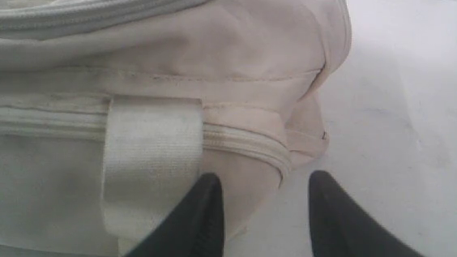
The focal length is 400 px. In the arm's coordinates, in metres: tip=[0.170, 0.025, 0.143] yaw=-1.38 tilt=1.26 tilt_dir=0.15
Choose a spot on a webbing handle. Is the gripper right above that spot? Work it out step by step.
Webbing handle: pixel (150, 155)
Where the gripper would land: below the image
Error right in the image ≈ -0.044 m
Error up in the image ≈ 0.047 m
Image right, in the arm's axes = (cos(yaw), sin(yaw)) = (cos(-1.38), sin(-1.38)) = (0.190, -0.982)
Image up, in the arm's axes = (-sin(yaw), cos(yaw)) = (0.982, 0.190)
Move = error right × image right + error up × image up = -0.044 × (0.190, -0.982) + 0.047 × (0.982, 0.190) = (0.038, 0.052) m
Goal = tip + move = (0.170, 0.025) + (0.038, 0.052) = (0.208, 0.077) m
Length of the move = √(0.038² + 0.052²) = 0.064 m
Lined up (within 0.02 m)? 0.064 ≥ 0.02, so no
